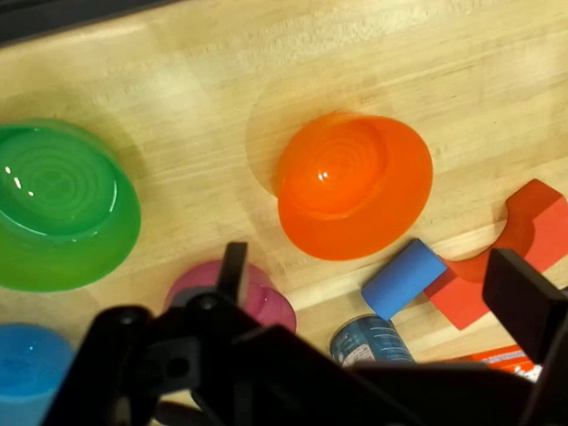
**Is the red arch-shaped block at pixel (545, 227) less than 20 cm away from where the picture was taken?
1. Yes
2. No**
2. No

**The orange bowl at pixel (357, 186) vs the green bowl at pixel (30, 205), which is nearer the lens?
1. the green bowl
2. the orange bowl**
1. the green bowl

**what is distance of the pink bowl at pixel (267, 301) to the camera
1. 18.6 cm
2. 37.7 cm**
2. 37.7 cm

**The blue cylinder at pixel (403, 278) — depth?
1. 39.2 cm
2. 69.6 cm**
1. 39.2 cm

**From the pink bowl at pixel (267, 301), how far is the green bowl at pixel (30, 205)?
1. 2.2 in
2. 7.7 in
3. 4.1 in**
2. 7.7 in

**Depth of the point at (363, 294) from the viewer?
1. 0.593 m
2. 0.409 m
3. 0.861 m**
2. 0.409 m

